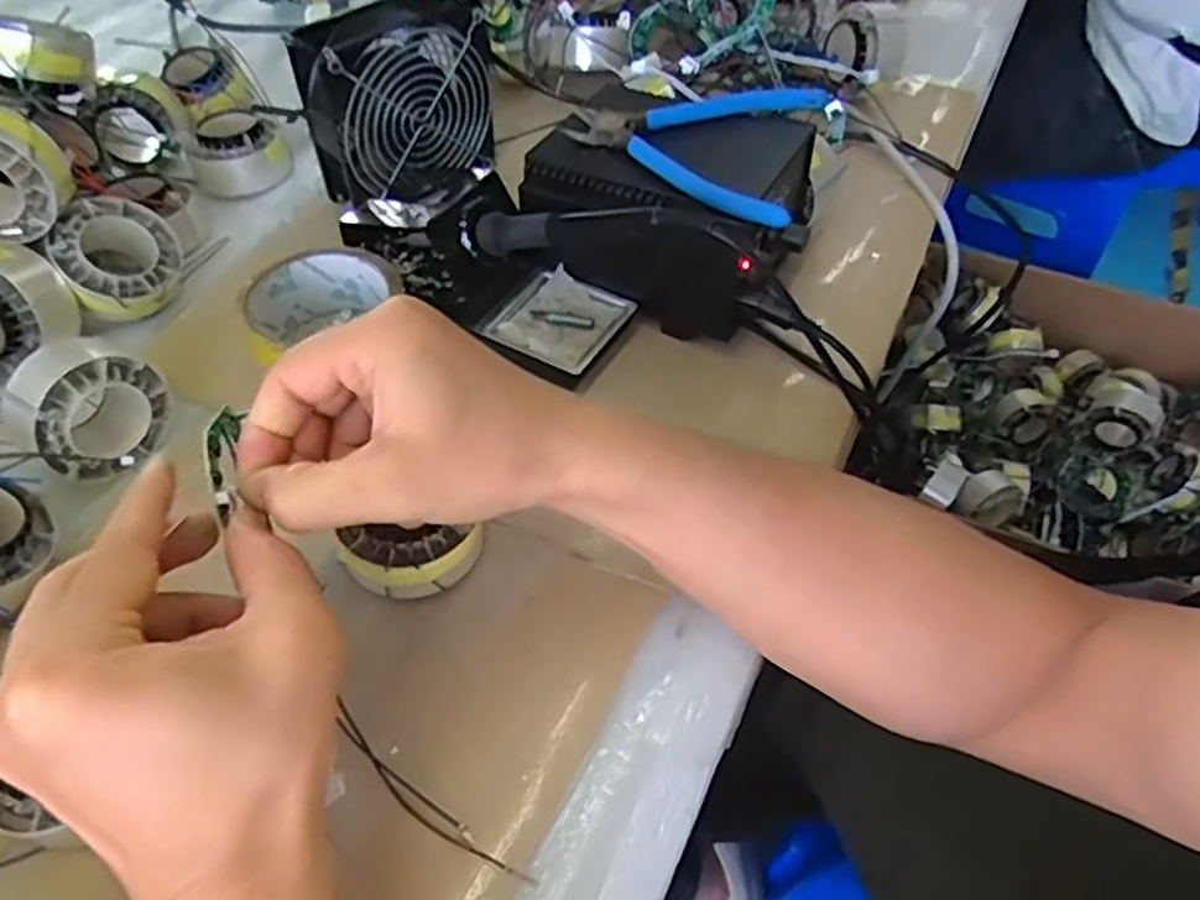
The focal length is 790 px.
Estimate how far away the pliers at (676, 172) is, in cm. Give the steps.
Edges: (574, 113), (793, 218)
Actual size parallel to the image plane ≈ 13.4 cm
Apparent size = √((793 - 574)² + (218 - 113)²) = 243 px
Distance from the camera = focal length · actual size / apparent size = 790 · 13.4 / 243 = 43.6 cm
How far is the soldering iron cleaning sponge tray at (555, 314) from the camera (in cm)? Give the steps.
Edges: (475, 332), (635, 304)
Actual size parallel to the image plane ≈ 9.4 cm
Apparent size = √((635 - 475)² + (332 - 304)²) = 162 px
Distance from the camera = focal length · actual size / apparent size = 790 · 9.4 / 162 = 45.8 cm
